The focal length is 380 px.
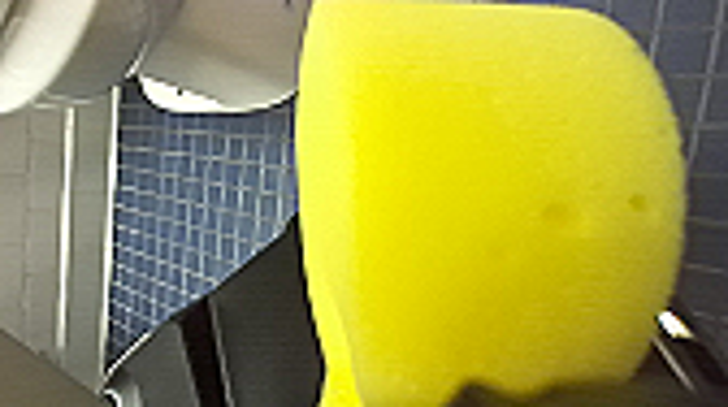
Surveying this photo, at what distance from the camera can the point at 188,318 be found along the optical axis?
0.475 metres

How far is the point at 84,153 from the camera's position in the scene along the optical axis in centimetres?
94.4

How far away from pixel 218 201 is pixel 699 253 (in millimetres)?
791

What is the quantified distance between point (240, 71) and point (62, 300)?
782 millimetres

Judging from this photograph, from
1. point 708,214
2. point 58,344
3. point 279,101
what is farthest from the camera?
point 58,344

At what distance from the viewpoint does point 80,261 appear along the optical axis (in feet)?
3.152

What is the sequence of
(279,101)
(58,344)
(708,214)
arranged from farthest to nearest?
(58,344), (279,101), (708,214)

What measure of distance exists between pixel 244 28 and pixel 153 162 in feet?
1.677

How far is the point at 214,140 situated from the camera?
2.699 ft

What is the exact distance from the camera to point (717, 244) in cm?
40.7

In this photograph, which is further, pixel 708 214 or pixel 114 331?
pixel 114 331

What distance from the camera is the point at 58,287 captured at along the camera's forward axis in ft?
3.050

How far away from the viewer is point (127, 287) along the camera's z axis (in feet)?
3.296

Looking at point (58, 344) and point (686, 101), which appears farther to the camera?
point (58, 344)

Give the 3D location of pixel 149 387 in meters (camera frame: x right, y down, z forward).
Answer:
(-0.261, 0.231, 0.481)

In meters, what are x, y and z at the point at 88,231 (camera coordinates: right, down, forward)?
(-0.682, 0.064, 0.969)

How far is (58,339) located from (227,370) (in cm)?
78.2

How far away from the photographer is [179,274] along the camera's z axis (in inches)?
35.26

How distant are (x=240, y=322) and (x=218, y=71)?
0.390m

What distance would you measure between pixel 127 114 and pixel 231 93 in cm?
50.0

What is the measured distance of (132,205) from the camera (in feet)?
3.226

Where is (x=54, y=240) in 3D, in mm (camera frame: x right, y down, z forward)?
(-724, 81, 909)

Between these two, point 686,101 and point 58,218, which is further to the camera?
point 58,218
